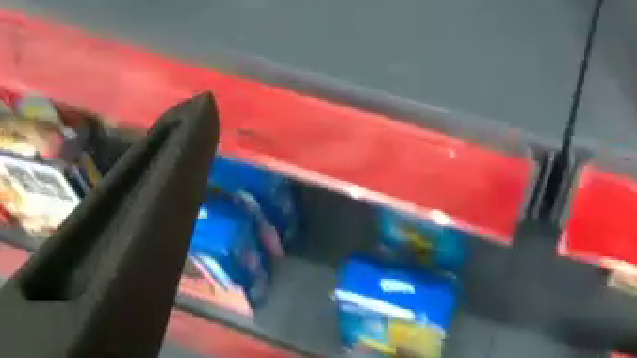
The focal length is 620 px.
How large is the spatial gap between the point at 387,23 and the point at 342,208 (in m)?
0.440

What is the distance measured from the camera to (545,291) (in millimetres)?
648

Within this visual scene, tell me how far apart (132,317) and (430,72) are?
0.689ft

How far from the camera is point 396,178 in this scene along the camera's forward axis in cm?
27.5

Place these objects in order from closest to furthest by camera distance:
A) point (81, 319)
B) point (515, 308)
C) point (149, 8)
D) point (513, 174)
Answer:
point (81, 319), point (513, 174), point (149, 8), point (515, 308)

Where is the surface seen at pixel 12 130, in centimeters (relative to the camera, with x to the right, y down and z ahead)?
(-30.5, -5.1, 67.6)

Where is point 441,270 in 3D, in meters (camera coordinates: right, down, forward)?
(0.119, 0.087, 0.583)

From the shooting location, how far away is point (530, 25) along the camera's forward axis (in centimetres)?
28.6

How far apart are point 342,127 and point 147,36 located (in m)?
0.106

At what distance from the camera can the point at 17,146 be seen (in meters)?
0.663

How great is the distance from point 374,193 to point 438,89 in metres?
0.056

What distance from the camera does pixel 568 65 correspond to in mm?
269

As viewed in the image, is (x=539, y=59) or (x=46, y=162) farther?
(x=46, y=162)

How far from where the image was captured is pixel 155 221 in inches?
3.82

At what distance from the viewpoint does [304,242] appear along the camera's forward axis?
0.710 meters

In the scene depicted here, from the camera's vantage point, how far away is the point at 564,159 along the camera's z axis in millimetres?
248

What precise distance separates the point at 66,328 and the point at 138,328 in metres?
0.016

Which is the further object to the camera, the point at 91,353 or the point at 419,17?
the point at 419,17

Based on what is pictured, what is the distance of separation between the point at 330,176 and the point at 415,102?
0.055 meters

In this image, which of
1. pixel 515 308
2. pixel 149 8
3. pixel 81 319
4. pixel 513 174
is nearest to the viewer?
pixel 81 319

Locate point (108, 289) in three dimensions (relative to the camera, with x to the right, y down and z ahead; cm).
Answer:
(-2.6, 1.4, 8.4)

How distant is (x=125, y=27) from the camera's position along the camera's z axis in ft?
1.014

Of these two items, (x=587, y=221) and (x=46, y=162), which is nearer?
(x=587, y=221)
